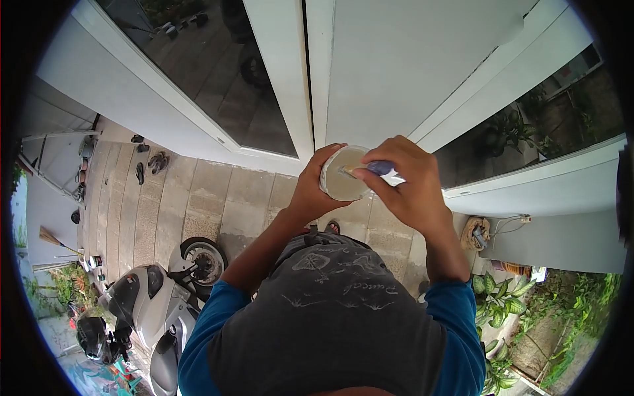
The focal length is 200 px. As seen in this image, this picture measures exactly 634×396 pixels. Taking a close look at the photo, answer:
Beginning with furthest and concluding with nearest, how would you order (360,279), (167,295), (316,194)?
(167,295) → (316,194) → (360,279)

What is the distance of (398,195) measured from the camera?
0.22 m

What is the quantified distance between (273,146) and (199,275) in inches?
45.10

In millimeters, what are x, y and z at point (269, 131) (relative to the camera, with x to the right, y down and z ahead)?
(-435, -528, 1566)

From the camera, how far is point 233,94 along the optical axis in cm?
156.1

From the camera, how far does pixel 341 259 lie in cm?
36.0

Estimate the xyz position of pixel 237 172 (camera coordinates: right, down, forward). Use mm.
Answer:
(-704, -198, 1566)

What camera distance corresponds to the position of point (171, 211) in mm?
1503

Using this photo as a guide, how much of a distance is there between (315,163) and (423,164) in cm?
17.6

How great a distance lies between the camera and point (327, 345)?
0.18 metres

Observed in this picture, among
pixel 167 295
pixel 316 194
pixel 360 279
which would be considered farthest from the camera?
pixel 167 295

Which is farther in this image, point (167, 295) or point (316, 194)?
point (167, 295)

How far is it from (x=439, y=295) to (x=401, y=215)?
228 millimetres

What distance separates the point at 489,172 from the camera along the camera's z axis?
1585mm

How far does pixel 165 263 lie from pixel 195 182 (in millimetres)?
895

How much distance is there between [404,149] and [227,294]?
1.227 feet

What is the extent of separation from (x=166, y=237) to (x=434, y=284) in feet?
6.61

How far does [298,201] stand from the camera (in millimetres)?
357

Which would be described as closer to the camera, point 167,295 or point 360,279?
point 360,279

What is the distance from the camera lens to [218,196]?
5.036ft

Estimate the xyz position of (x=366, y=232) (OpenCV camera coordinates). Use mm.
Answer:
(340, 275, 1528)

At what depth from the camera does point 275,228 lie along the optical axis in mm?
378

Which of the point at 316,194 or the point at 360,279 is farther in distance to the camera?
the point at 316,194
